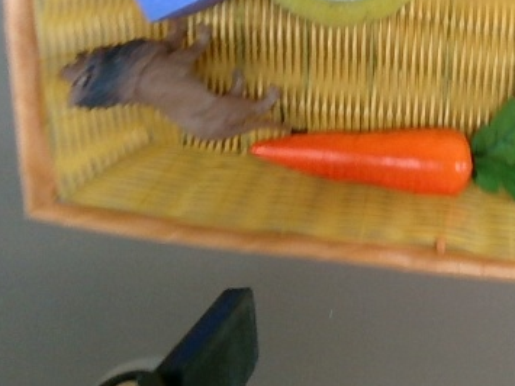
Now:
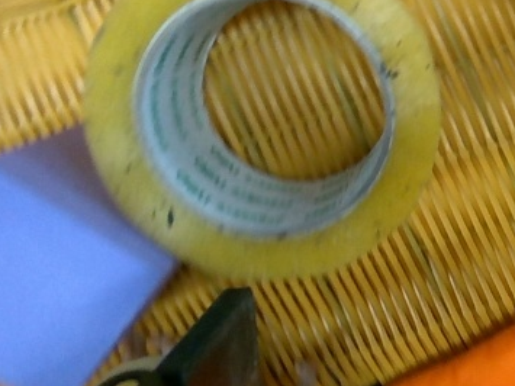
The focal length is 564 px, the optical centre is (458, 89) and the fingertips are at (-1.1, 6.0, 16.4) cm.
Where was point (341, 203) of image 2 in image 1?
out of view
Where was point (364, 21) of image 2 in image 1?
out of view
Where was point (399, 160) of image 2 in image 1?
out of view
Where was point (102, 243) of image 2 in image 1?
out of view
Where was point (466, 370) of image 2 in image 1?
[365, 140]
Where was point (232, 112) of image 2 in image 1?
out of view
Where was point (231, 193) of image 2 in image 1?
out of view
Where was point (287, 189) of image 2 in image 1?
out of view
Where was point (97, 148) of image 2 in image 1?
out of view
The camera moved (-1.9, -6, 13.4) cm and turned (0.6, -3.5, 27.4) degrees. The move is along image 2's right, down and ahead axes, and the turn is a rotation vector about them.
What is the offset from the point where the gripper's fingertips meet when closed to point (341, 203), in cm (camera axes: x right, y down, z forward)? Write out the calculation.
Match in image 1: out of view, so can't triangulate
Depth by eye ≈ 19.3 cm
Right of the camera = (x − centre x) × depth / focal length = (341 − 458) × 19.3 / 564 = -4.0 cm
Down from the camera = (y − centre y) × depth / focal length = (203 − 89) × 19.3 / 564 = 3.9 cm
From the fingertips = (right, down, depth) − fingertips = (-4.0, 3.9, 19.3) − (-1.1, 6.0, 16.4) = (-2.9, -2.1, 2.9) cm
Would the fingertips close on that exact spot? no
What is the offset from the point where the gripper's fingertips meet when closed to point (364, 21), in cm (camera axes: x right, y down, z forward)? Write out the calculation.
Match in image 1: out of view, so can't triangulate
Depth by eye ≈ 17.1 cm
Right of the camera = (x − centre x) × depth / focal length = (364 − 458) × 17.1 / 564 = -2.9 cm
Down from the camera = (y − centre y) × depth / focal length = (21 − 89) × 17.1 / 564 = -2.1 cm
From the fingertips = (right, down, depth) − fingertips = (-2.9, -2.1, 17.1) − (-1.1, 6.0, 16.4) = (-1.8, -8.1, 0.7) cm
Would the fingertips close on that exact spot? no
